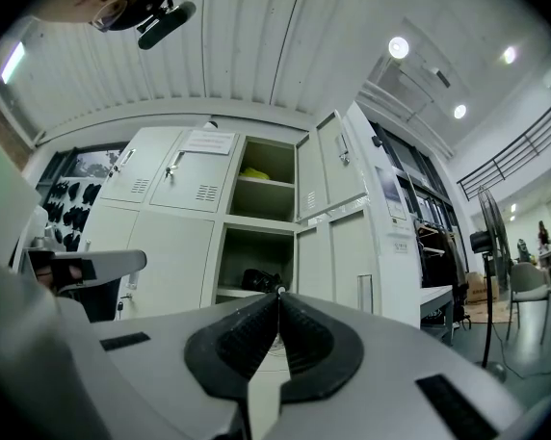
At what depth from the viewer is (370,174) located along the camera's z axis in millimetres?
1426

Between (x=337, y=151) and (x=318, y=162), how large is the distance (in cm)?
8.4

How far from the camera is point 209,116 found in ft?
4.26

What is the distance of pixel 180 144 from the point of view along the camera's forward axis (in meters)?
0.55

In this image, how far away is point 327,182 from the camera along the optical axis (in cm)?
44.7

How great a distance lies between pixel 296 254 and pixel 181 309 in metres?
0.39

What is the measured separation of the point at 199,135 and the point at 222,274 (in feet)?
2.40

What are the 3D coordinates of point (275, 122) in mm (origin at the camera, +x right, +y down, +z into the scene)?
(2, -1050, 1400)

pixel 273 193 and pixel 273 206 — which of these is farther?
pixel 273 206

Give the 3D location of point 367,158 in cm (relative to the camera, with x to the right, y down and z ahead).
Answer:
(114.0, -77.2, 154.9)

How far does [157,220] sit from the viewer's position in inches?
16.24

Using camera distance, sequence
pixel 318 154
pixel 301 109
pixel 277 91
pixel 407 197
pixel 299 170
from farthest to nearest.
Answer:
1. pixel 407 197
2. pixel 301 109
3. pixel 277 91
4. pixel 299 170
5. pixel 318 154

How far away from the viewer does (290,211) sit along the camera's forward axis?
0.77 metres

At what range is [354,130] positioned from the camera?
1787 millimetres

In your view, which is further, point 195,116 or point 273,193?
point 195,116

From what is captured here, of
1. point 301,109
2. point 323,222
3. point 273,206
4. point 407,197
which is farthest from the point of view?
point 407,197

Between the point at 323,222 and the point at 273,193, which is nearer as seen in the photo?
the point at 323,222

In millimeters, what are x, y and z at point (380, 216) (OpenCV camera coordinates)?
(1008, -40, 1221)

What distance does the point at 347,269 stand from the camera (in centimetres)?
31.1

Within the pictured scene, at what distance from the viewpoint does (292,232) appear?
504mm

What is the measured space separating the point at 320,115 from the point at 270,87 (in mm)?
606

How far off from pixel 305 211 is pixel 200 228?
0.35m

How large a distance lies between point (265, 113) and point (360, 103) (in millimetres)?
2868
